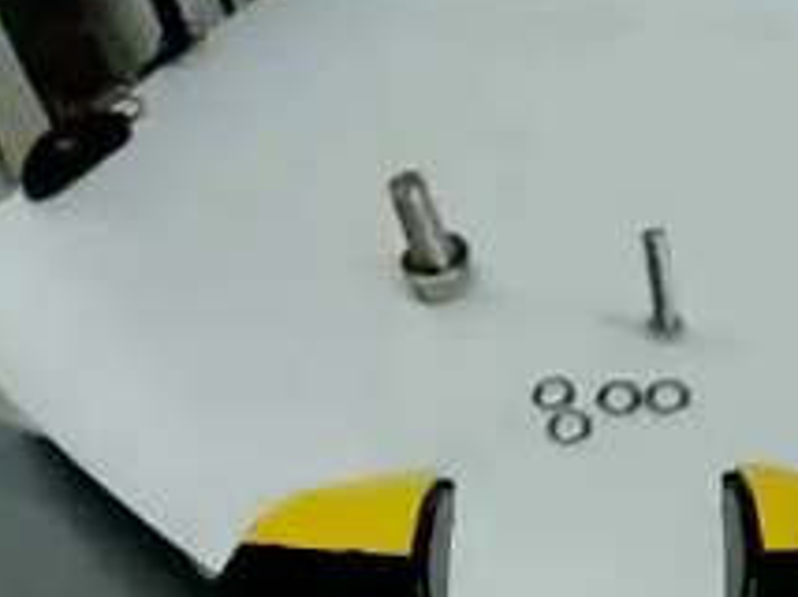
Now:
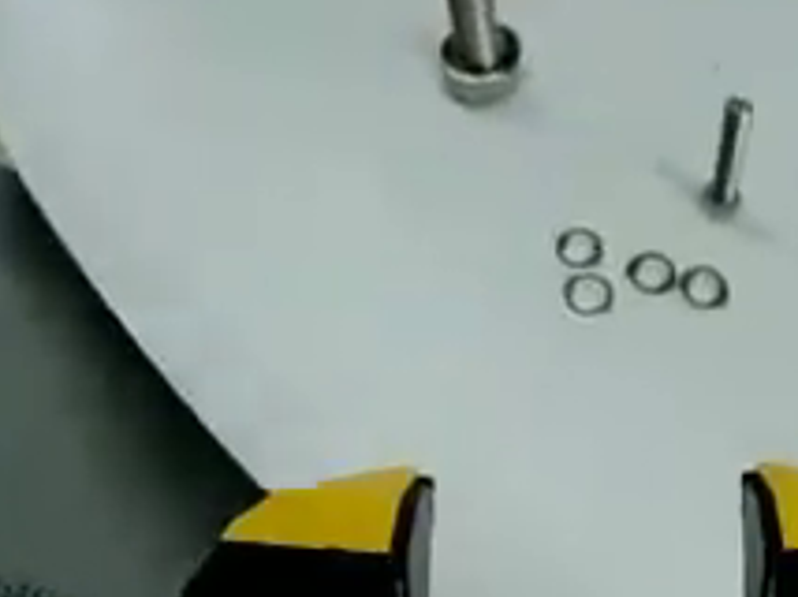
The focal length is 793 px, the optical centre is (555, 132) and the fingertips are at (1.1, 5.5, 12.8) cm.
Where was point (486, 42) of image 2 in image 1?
[437, 245]
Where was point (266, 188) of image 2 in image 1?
[270, 406]
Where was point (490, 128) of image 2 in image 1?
[453, 318]
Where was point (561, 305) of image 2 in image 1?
[546, 441]
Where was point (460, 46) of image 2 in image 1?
[415, 254]
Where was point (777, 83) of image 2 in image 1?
[697, 219]
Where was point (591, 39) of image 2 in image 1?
[530, 219]
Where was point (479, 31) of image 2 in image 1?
[428, 237]
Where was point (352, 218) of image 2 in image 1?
[350, 414]
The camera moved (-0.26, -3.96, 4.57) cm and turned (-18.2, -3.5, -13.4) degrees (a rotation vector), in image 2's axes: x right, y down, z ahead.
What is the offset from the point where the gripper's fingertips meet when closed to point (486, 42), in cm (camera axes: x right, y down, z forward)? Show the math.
In image 1: (437, 245)
Lens distortion: small
With the camera's turn undone = (437, 245) rotated by (18.2, 3.5, 13.4) degrees = (492, -32)
Disparity in y = -32 - 42 = -74 px
Pixels from centre = -32 - 132 = -164 px
Depth = (focal length * move down - pixels from centre * move ahead) / disparity = (793 * (-3.96) - (-164) * 4.57) / (-74) = (-3140.28 - (-749.48)) / (-74) = -2390.8 / (-74) = 32.3 cm
Right of the camera = (x - centre x) * depth / focal length = (486 - 555) * 32.3 / 793 = -2.8 cm
Down from the camera = (y - centre y) * depth / focal length = (42 - 132) * 32.3 / 793 = -3.7 cm
Offset = (right, down, depth) - fingertips = (-2.8, -3.7, 32.3) - (1.1, 5.5, 12.8) = (-3.9, -9.2, 19.5) cm
Is that point where the fingertips would close? no
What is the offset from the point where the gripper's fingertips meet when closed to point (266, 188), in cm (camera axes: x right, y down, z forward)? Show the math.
In image 1: (270, 406)
Lens distortion: too large to triangulate
Estimated depth ≈ 32.3 cm
Right of the camera ≈ -12.4 cm
Down from the camera ≈ 2.4 cm
Offset = (right, down, depth) - fingertips = (-12.4, 2.4, 32.3) - (1.1, 5.5, 12.8) = (-13.5, -3.1, 19.5) cm
Is that point where the fingertips would close? no
